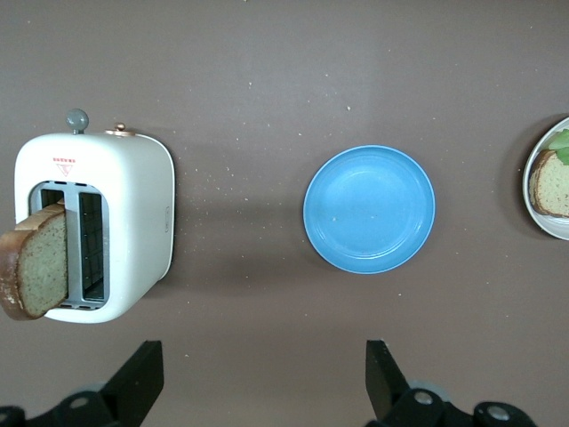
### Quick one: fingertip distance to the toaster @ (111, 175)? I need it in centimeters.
29.4

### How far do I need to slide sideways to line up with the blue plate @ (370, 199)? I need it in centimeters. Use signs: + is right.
+13.8

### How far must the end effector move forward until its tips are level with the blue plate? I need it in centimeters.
37.5

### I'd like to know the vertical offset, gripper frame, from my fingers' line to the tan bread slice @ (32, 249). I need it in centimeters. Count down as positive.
-1.6

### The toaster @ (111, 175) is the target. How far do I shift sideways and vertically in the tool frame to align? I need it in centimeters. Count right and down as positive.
[-18.0, -8.9]

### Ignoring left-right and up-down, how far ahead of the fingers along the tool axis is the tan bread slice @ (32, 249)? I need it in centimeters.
17.1

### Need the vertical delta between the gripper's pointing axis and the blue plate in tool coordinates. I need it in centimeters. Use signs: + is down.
-5.7

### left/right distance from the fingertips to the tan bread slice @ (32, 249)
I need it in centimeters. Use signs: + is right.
-23.9

